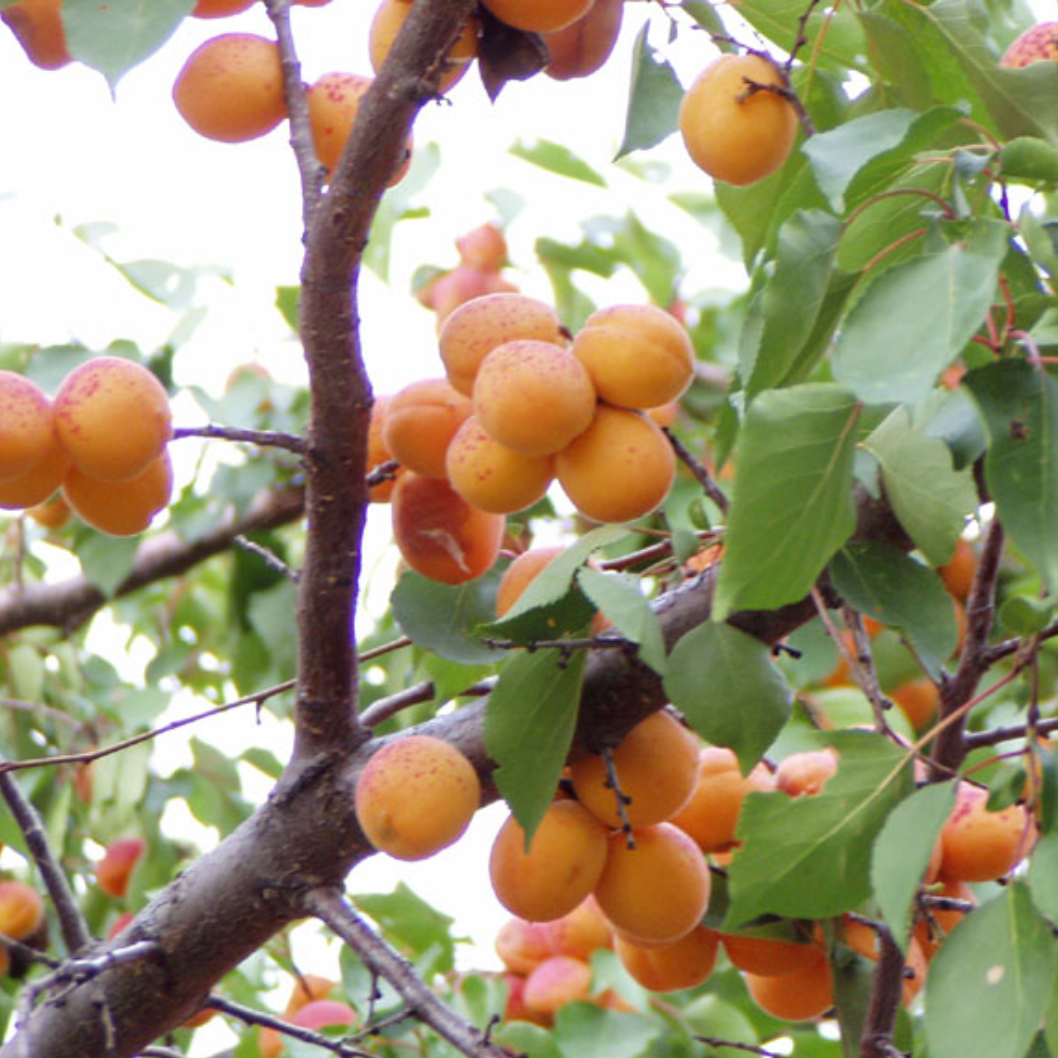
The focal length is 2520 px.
Operator: How long is the green leaf seen at (787,496) in actual size (millimeters)?
Robot: 67 millimetres
Operator: teleop here, will the cluster of apricots seen at (526,425) fit between the pads at 200 millimetres open? (Y/N)
Robot: Y
Operator: what is distance between the blemished apricot seen at (737,119) and the cluster of apricots seen at (526,425)
(Unit: millimeters)
Robot: 132 millimetres
